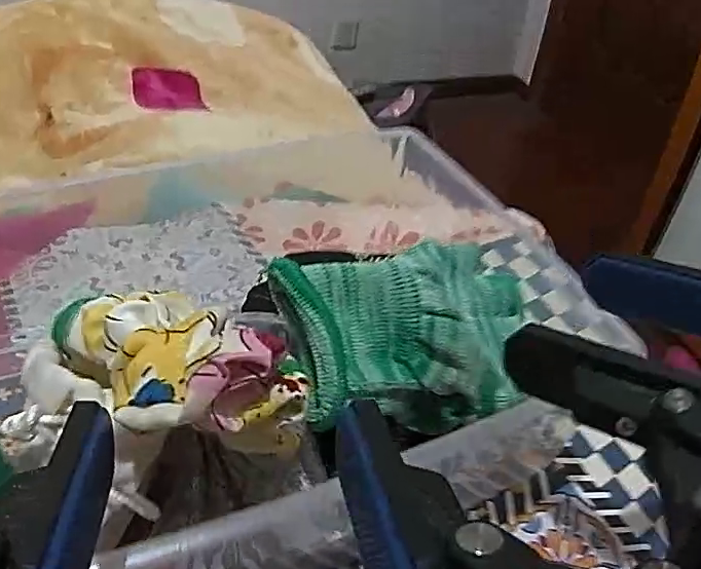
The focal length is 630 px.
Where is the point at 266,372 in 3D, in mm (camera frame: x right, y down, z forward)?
(-18, 19, 136)

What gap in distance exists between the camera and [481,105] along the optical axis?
7.512 feet

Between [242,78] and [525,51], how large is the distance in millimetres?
1909

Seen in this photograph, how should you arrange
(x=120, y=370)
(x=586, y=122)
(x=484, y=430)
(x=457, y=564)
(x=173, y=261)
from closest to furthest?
(x=457, y=564)
(x=120, y=370)
(x=484, y=430)
(x=173, y=261)
(x=586, y=122)

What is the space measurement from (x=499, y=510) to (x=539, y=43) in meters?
2.368

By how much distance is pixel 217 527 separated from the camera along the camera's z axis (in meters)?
0.137

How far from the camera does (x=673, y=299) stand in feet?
0.533

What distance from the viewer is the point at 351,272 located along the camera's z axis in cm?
20.6

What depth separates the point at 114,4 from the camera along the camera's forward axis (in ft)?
2.256

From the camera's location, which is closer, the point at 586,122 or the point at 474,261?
the point at 474,261

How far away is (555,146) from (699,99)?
3.342 ft

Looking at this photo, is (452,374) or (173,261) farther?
(173,261)

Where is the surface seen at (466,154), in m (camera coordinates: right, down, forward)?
(0.375, -0.405, 1.958)

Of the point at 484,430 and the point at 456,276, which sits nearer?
the point at 484,430

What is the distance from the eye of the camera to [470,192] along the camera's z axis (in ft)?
0.902

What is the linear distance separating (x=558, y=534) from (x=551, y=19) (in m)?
2.322

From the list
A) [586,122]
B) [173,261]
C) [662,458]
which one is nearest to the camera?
[662,458]

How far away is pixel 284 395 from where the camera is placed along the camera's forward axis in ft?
0.459

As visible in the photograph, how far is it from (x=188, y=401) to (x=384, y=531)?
0.192 feet

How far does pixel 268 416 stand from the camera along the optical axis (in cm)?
14.1

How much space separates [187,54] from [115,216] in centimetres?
54.1

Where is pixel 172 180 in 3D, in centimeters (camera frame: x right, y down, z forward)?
(-7.2, -4.3, 24.8)

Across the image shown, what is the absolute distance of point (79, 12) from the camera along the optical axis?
65.9cm
